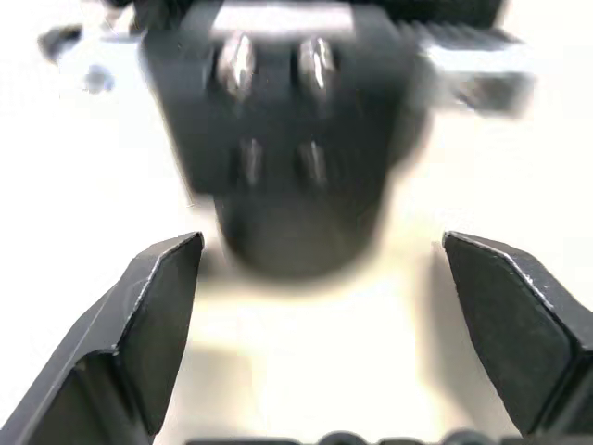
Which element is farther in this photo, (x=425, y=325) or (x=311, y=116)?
(x=425, y=325)

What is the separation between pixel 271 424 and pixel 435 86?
7.7cm

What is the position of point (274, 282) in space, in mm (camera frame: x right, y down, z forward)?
(-6, 17, 102)

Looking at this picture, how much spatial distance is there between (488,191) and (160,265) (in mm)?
99

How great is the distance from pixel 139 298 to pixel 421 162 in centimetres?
9.6

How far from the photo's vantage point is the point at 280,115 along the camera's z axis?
2.36 inches

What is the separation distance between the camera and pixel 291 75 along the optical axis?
0.189 ft

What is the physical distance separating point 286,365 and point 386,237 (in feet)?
0.151

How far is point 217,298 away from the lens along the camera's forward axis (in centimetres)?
9.9

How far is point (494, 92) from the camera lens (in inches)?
2.41

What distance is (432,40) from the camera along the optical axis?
6.2 cm

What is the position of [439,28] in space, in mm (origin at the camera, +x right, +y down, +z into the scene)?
(26, -35, 65)

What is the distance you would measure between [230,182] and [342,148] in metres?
0.023

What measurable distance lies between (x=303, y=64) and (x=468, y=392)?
0.261 ft

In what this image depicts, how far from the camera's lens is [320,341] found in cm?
9.2

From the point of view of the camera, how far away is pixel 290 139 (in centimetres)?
6.2

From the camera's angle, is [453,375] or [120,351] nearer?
[120,351]

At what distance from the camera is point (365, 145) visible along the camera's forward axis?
65 mm

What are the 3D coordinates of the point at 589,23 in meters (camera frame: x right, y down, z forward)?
(0.148, -0.099, 0.181)

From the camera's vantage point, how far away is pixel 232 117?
0.061 metres

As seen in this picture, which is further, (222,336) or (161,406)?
(222,336)
